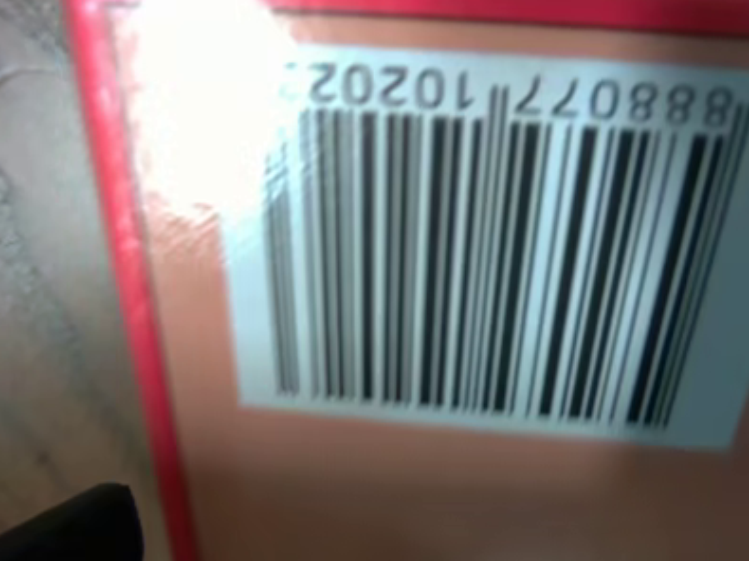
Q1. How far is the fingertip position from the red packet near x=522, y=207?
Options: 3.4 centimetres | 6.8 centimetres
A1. 6.8 centimetres

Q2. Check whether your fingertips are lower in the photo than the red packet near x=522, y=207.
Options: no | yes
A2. yes

